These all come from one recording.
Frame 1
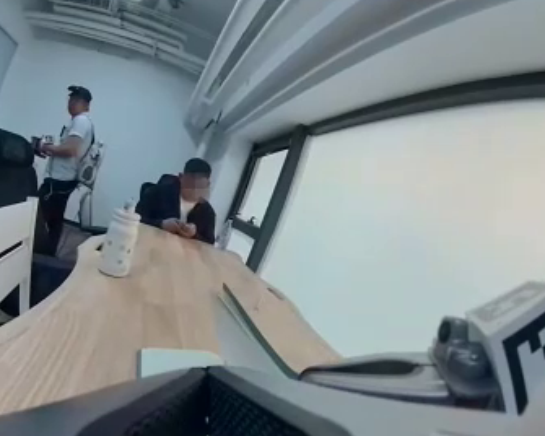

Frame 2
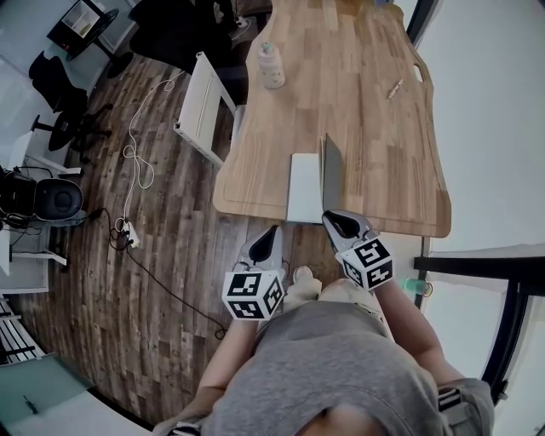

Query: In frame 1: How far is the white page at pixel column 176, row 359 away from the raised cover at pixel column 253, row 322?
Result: The distance of the white page at pixel column 176, row 359 from the raised cover at pixel column 253, row 322 is about 0.30 m.
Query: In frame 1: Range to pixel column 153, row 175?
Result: The z-distance from the camera to pixel column 153, row 175 is 3.07 m.
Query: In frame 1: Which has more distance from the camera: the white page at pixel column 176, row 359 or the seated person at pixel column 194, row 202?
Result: Comparing the seated person at pixel column 194, row 202 with the white page at pixel column 176, row 359, the object at greater depth is the seated person.
